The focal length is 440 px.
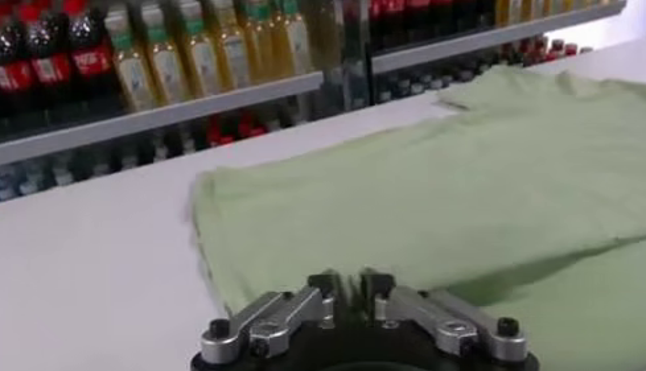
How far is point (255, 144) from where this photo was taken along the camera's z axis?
515 millimetres

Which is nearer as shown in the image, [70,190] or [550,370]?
[550,370]

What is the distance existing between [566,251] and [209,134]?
888 mm

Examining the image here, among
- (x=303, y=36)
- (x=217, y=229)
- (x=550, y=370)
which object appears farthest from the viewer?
(x=303, y=36)

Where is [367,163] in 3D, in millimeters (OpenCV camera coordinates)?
(46, -23, 442)

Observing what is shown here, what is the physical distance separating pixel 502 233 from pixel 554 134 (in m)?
0.187

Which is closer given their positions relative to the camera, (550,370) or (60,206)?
(550,370)

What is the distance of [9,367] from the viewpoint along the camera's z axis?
271 millimetres

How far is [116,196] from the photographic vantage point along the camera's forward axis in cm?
44.6

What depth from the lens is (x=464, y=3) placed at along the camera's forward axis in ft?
3.583

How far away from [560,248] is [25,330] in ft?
1.221

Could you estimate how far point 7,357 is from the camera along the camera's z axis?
27.8 centimetres

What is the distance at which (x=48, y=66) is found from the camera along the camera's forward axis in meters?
0.817

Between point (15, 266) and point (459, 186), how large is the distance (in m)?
0.386

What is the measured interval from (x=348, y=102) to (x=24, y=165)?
2.611ft

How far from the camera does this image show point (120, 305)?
12.14 inches

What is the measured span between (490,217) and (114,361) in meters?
0.284

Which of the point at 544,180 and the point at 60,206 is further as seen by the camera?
the point at 60,206

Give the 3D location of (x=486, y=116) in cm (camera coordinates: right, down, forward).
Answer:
(18.7, -7.8, 49.4)

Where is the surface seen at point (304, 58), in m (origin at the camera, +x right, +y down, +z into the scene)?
(-0.042, -0.290, 0.991)

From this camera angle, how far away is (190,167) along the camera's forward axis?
0.483 metres

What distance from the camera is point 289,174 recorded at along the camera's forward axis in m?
0.434

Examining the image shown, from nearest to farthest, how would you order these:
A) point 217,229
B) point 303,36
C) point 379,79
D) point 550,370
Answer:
point 550,370 → point 217,229 → point 303,36 → point 379,79
